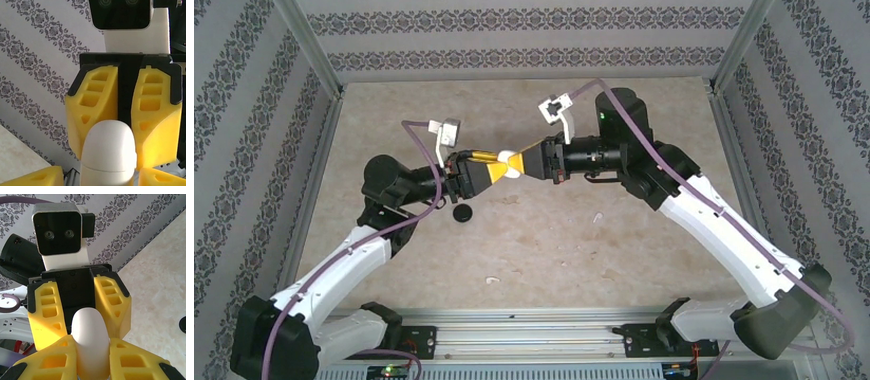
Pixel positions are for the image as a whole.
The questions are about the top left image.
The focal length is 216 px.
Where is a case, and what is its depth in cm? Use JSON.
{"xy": [107, 174], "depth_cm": 7.9}
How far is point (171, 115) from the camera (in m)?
0.105
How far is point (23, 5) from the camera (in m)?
0.687
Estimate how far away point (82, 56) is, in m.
0.167
